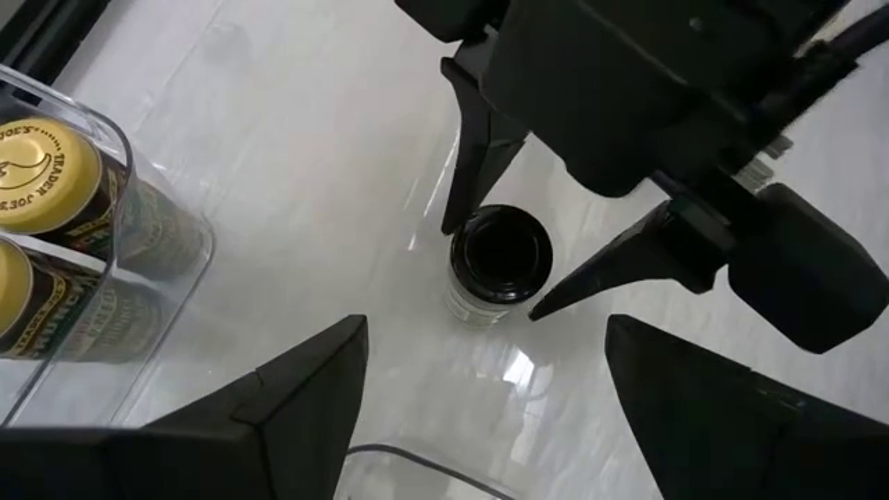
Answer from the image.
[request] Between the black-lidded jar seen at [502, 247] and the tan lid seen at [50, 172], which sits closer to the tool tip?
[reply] The black-lidded jar
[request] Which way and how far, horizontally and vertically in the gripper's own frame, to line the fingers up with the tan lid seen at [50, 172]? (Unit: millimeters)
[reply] 173 millimetres to the left, then 25 millimetres up
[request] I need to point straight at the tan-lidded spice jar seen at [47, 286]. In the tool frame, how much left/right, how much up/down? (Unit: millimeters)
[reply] 180 millimetres to the left, then 22 millimetres down
